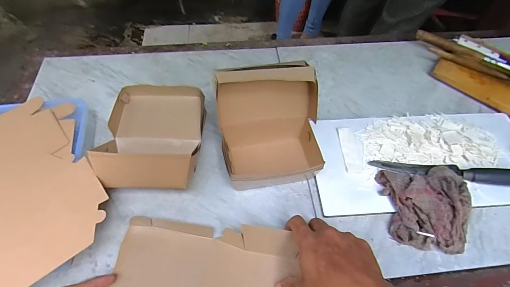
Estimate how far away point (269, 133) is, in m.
0.382
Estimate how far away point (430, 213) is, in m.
0.419
